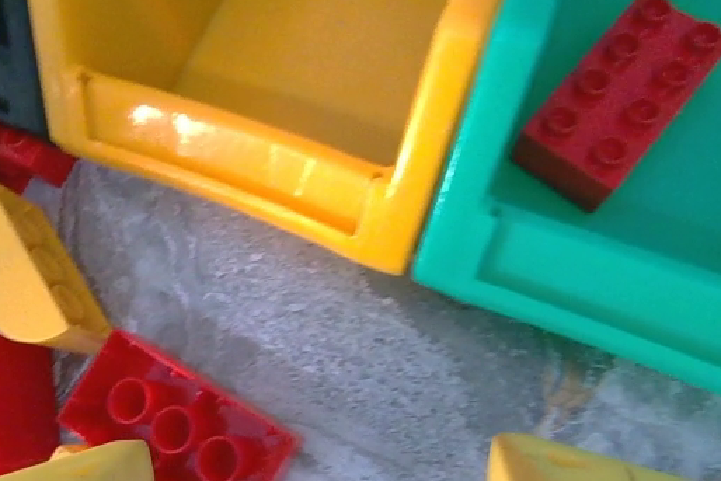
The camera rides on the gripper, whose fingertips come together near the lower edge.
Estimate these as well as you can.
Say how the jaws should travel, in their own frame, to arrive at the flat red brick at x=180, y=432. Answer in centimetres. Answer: 4.0 centimetres left; 4.1 centimetres down; 5.2 centimetres forward
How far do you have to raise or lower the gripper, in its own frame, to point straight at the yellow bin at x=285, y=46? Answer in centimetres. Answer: 5.6 centimetres up
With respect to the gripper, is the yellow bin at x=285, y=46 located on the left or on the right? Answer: left
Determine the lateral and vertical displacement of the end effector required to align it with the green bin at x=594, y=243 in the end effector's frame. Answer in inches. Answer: 2.5 inches right; 0.8 inches up
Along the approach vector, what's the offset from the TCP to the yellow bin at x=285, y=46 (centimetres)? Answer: 15.2 centimetres
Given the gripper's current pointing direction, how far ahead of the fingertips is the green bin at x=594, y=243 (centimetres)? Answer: 4.7 centimetres
